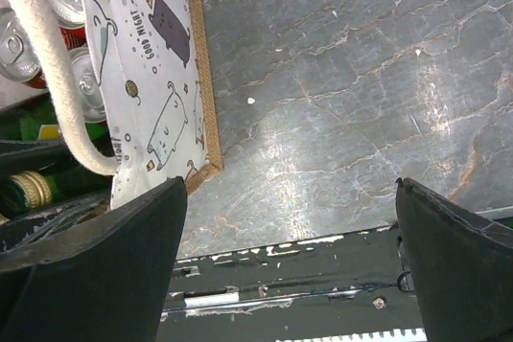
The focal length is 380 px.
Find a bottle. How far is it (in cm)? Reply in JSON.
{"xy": [29, 191], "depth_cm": 21.5}
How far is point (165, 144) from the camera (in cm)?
28.8
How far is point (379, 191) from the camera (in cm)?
35.5
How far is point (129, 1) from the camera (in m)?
0.254
